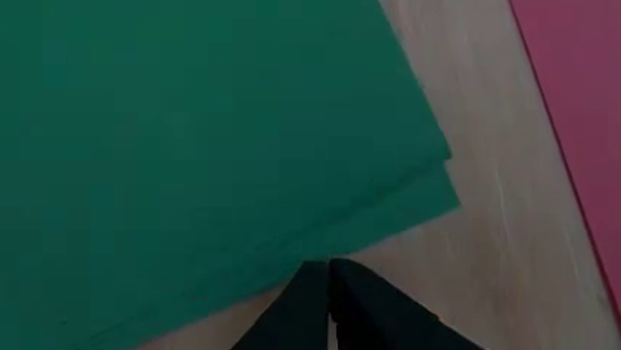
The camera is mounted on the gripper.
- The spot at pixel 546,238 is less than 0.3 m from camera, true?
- Yes
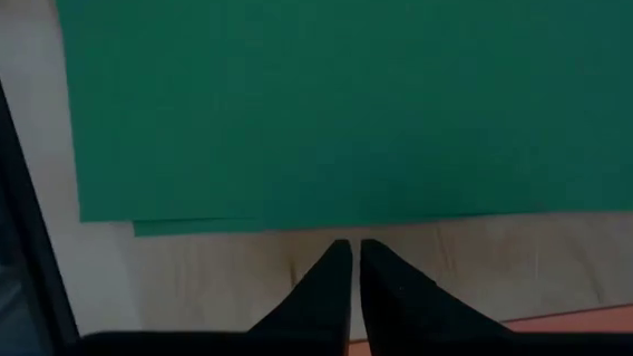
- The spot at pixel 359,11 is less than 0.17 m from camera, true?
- Yes
